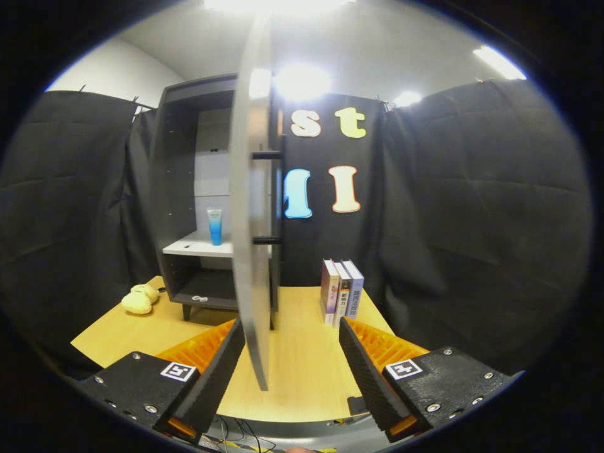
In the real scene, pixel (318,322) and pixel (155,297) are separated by seventy-one centimetres, point to point.
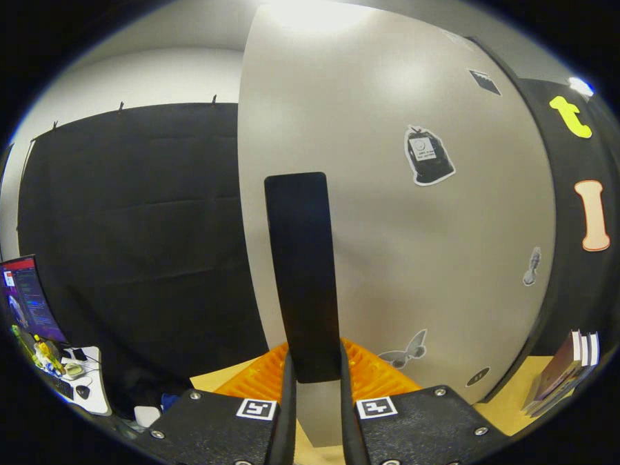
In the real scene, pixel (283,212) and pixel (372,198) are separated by five centimetres, point to point.
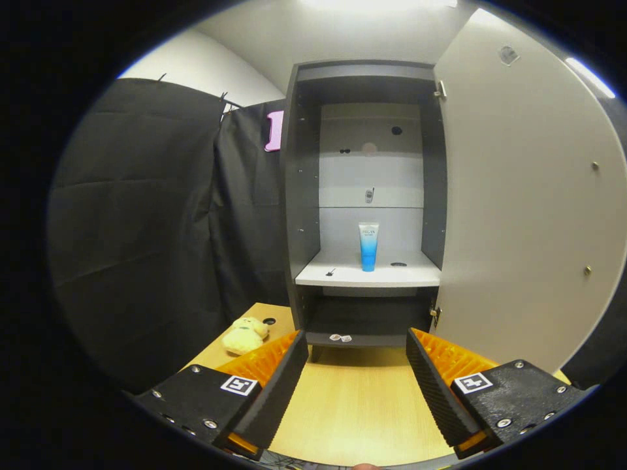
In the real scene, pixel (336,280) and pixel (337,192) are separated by thirty-six centimetres, point to point.
